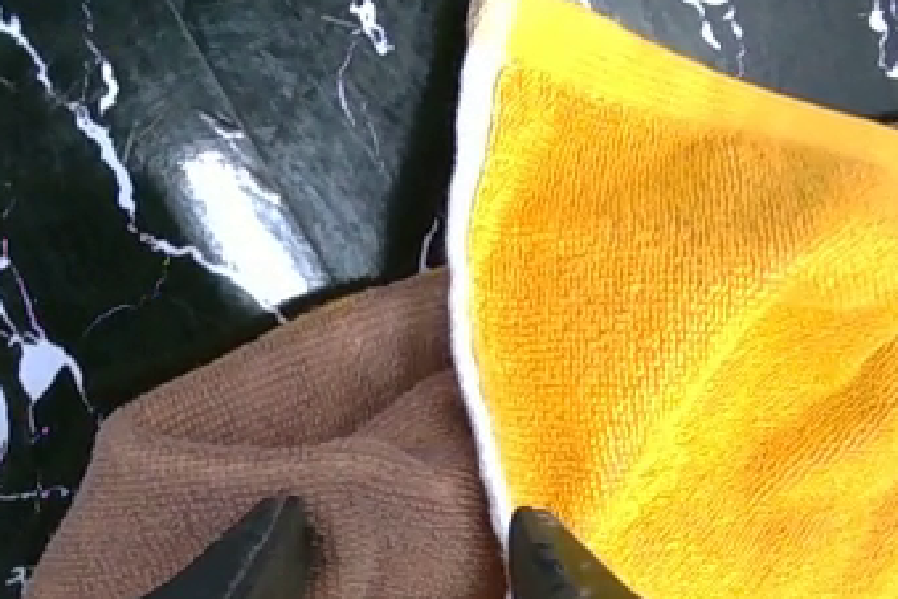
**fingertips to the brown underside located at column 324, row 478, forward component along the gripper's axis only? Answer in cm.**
0.9 centimetres

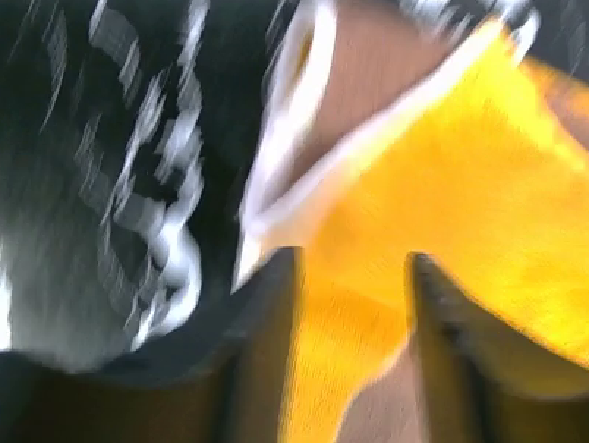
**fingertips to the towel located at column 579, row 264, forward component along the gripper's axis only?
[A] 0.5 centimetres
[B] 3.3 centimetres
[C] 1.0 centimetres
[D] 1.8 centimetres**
[B]

